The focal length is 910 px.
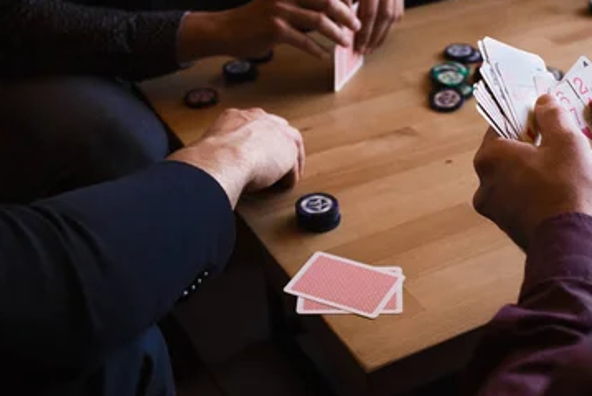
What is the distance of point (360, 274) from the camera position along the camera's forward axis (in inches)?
43.4

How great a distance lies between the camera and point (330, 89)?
61.4 inches

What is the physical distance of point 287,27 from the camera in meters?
1.51

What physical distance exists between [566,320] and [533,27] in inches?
41.9

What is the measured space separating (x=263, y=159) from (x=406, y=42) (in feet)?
2.01

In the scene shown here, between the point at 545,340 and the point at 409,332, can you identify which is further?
the point at 409,332

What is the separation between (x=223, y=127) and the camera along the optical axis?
4.14 feet

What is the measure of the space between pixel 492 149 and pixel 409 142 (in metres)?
0.41

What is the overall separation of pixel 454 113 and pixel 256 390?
2.28ft

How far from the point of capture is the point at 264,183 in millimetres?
1222

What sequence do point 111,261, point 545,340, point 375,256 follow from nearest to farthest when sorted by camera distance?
point 545,340
point 111,261
point 375,256

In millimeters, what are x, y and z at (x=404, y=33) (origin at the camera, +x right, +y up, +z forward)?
(210, 317, 1736)

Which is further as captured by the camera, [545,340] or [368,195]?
[368,195]

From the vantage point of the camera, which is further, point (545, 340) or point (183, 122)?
point (183, 122)

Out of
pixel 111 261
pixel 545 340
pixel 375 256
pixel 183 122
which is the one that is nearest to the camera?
pixel 545 340

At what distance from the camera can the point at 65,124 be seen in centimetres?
153

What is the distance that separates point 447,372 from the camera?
1.03 meters

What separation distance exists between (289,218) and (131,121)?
43cm

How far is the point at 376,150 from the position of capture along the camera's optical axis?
1375 millimetres

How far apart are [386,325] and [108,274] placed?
1.04 feet

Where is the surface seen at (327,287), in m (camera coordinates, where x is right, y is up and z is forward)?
(0.04, -0.11, 1.09)

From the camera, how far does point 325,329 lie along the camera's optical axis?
1.05 metres

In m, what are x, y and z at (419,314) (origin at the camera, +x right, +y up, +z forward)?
(0.14, -0.13, 1.04)
